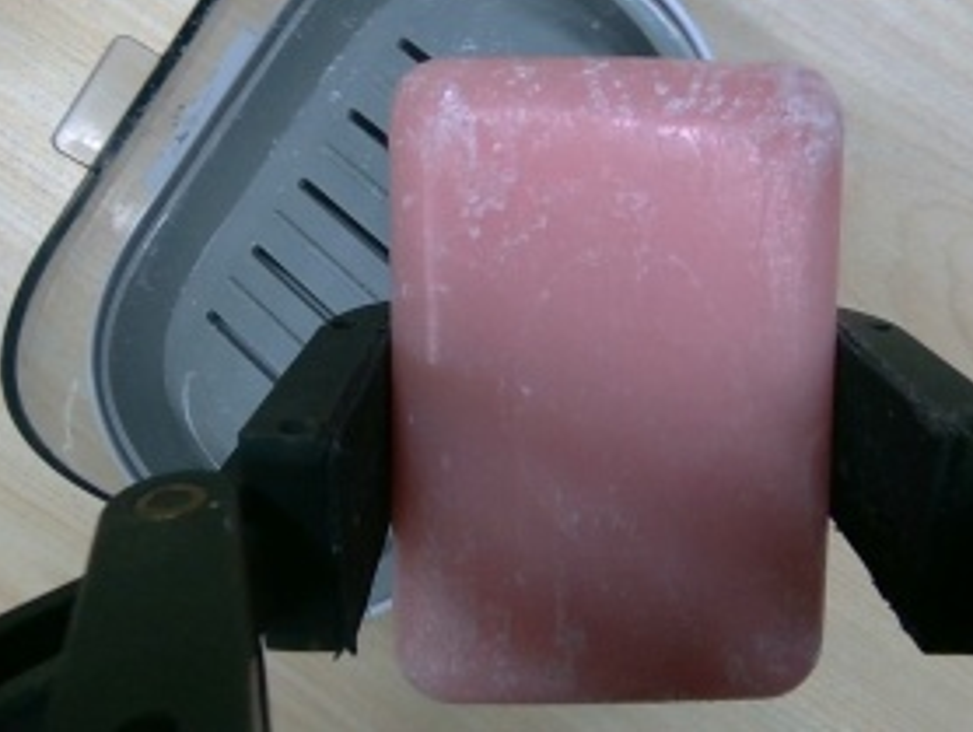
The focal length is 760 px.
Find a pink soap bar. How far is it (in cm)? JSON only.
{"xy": [614, 190], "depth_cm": 7.6}
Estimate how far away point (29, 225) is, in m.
0.177
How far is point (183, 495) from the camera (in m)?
0.068
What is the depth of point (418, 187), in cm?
7.6
